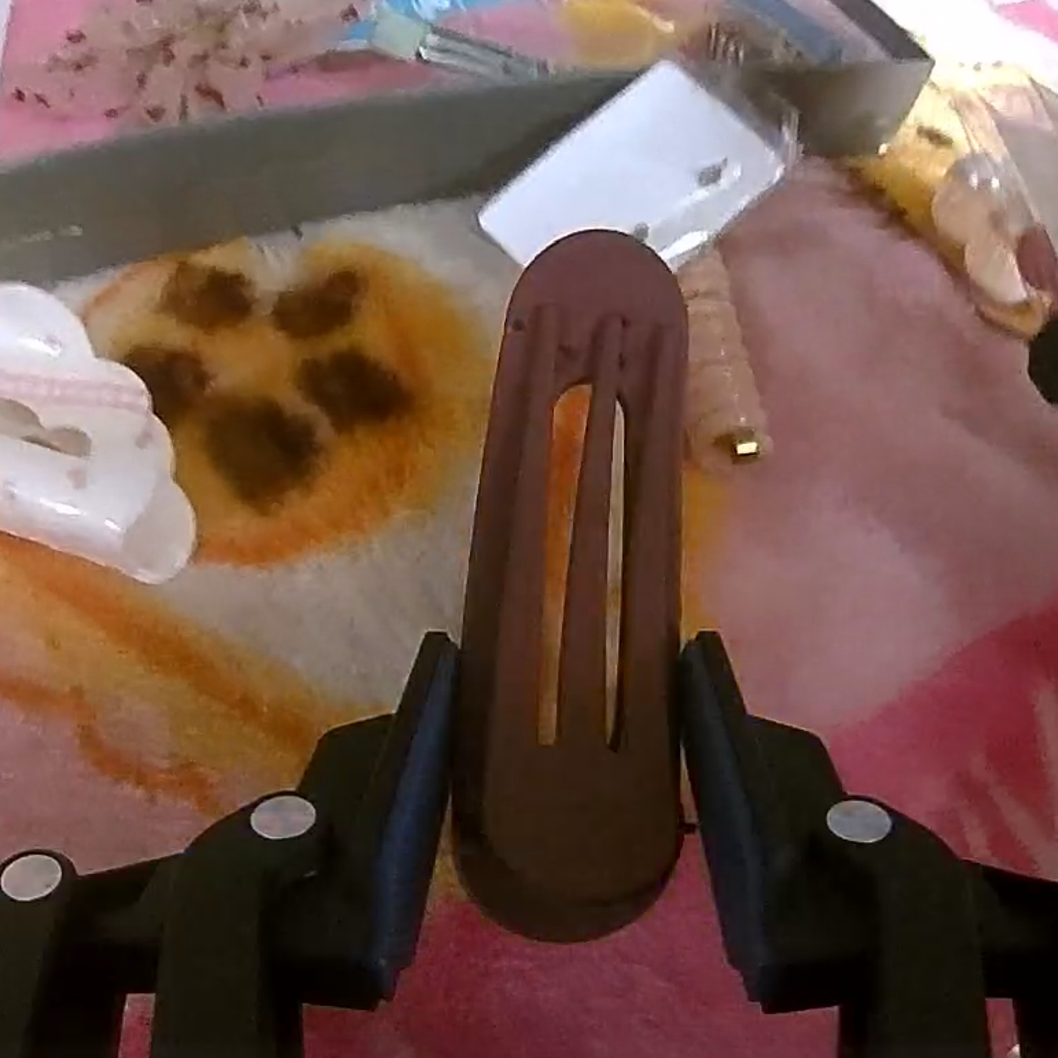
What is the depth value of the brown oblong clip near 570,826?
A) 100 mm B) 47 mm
A
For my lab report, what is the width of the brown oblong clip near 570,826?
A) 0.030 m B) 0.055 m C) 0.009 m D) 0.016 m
A
